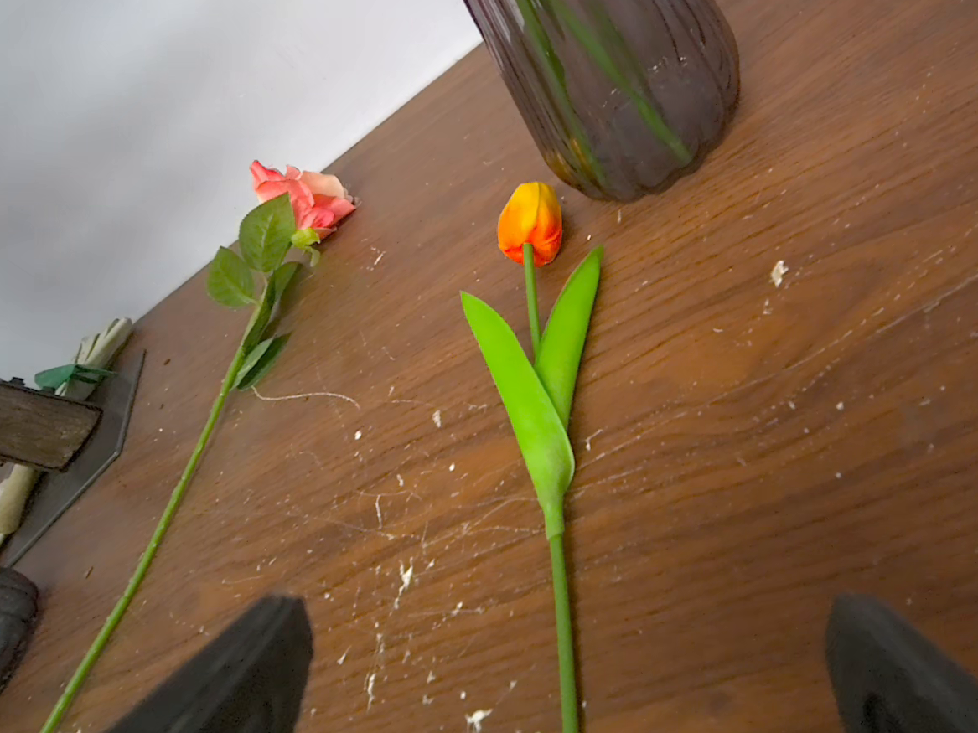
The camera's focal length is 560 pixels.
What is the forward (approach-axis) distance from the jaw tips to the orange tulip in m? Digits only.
0.209
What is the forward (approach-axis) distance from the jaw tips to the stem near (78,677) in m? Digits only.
0.149
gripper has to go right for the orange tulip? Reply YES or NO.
NO
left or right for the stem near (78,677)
left
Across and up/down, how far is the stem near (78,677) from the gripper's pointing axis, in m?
left 0.288; down 0.251
